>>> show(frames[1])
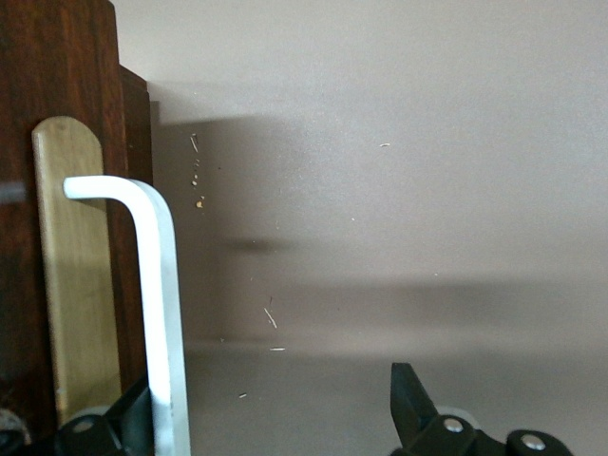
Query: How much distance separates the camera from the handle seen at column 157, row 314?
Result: around 4.9 in
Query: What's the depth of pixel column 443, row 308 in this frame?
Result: around 10.0 in
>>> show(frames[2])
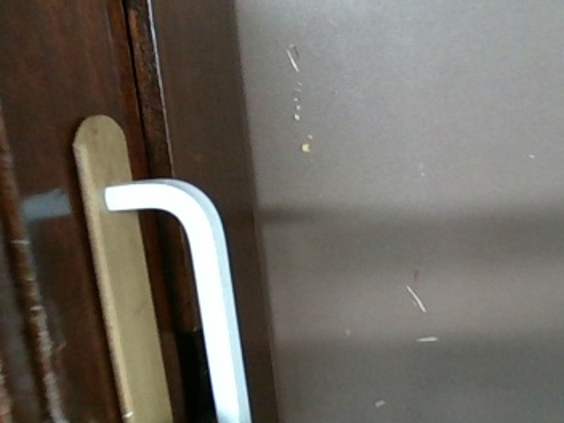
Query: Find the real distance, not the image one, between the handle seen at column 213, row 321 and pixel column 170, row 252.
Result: around 1.5 in
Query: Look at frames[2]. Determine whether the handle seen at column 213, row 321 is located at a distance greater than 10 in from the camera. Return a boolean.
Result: false
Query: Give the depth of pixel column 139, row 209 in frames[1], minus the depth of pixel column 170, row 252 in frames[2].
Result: -3.3 in
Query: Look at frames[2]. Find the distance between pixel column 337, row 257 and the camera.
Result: around 13.1 in
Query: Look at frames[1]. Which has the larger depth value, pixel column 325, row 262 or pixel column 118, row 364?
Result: pixel column 325, row 262
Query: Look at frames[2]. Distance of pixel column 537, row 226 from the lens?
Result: around 12.2 in
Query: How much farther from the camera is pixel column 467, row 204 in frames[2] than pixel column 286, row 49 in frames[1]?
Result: 2.3 in
